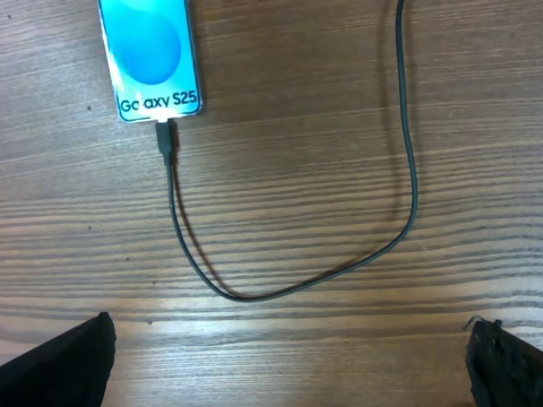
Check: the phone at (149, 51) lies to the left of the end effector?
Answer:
yes
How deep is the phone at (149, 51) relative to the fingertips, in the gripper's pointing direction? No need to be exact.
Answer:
22 cm
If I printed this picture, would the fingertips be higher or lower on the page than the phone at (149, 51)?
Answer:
lower
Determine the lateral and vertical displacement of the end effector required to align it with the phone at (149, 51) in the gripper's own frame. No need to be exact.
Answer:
left by 11 cm, up by 6 cm
